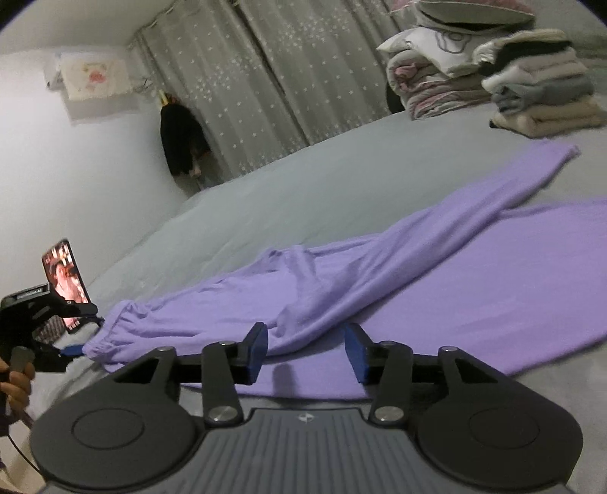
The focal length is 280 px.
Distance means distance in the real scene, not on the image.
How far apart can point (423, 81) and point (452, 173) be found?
0.792m

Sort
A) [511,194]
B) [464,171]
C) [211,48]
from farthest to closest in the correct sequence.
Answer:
[211,48] > [464,171] > [511,194]

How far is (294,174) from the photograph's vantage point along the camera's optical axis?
835 mm

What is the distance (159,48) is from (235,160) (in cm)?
171.5

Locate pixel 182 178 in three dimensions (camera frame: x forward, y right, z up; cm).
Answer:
(277.1, -131.8, 89.6)

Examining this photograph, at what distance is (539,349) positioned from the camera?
94mm

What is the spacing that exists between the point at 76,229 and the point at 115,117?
1241 millimetres

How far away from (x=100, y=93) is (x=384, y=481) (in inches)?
113.05

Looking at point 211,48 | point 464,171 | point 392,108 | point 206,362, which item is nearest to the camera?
point 206,362

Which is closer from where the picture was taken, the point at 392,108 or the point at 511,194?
the point at 511,194

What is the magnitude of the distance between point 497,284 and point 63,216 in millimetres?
2272

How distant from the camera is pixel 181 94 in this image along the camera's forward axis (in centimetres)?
244.2

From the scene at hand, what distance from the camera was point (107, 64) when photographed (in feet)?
5.599

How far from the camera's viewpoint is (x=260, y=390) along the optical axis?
0.461ft

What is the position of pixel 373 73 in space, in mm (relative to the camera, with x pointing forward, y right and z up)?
(2067, 614, 1685)

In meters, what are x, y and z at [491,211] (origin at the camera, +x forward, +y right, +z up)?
(0.184, 0.146, 0.039)

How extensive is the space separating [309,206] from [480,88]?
84.1cm

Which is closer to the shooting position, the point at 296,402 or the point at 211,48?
the point at 296,402

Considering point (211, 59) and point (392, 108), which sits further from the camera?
point (211, 59)

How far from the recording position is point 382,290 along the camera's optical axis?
16.5 centimetres

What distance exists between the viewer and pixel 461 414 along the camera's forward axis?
5.2 cm

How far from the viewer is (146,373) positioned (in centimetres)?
7.2

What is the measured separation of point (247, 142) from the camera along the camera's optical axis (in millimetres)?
2615
